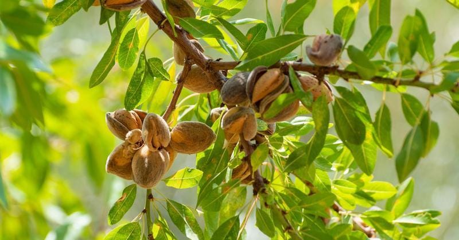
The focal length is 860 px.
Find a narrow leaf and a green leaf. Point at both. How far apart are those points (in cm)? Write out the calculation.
Narrow leaf: pixel (270, 51), depth ≈ 68.6 cm
Green leaf: pixel (314, 141), depth ≈ 68.1 cm
Gap across the image ≈ 8.0 cm
Depth gap = 68.6 − 68.1 = 0.5 cm
Straight-line distance = √(gap across the image² + depth gap²) = √(8.0² + 0.5²) = 8.0 cm
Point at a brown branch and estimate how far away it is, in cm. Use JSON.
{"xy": [333, 73], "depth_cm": 66.6}
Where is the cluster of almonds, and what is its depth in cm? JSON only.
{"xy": [151, 144], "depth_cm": 73.4}
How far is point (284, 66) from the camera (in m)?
0.691
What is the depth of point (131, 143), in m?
0.755
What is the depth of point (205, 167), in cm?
76.6
